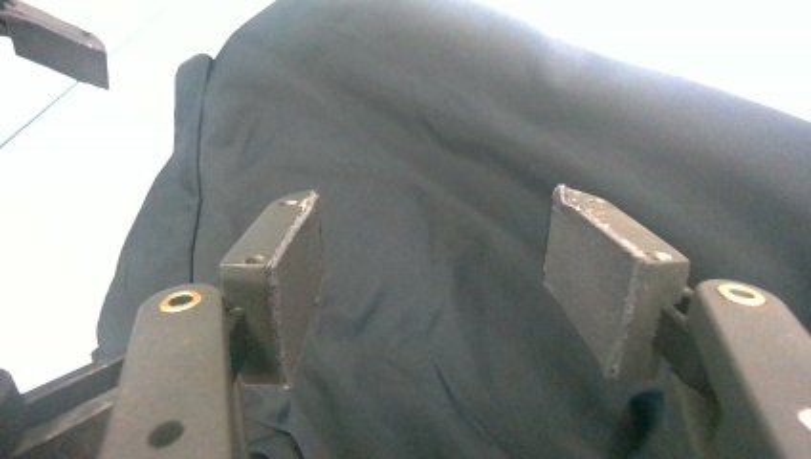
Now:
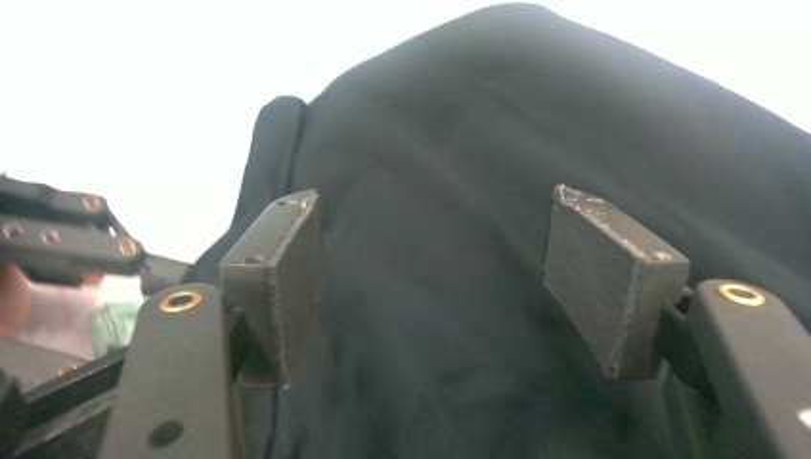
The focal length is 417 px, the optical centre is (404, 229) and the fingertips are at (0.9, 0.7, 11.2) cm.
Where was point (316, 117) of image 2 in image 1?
[225, 72]
